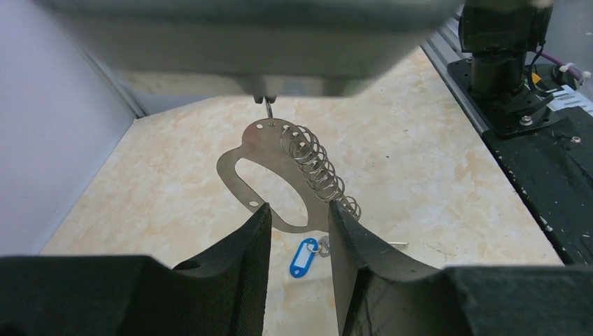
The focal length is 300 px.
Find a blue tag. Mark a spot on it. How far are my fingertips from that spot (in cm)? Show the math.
Where the fingertips would meet: pixel (301, 207), depth ≈ 14.9 cm
Blue tag: pixel (303, 257), depth ≈ 34.5 cm
Ahead = object depth - fingertip depth = 34.5 - 14.9 = 19.6 cm
Right of the fingertips ≈ 0.3 cm
Down from the fingertips ≈ 8.2 cm
Total distance = √(ahead² + right² + down²) = √(19.6² + 0.3² + 8.2²) = 21.2 cm
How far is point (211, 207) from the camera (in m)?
0.45
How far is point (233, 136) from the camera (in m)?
0.58
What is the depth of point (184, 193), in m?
0.50
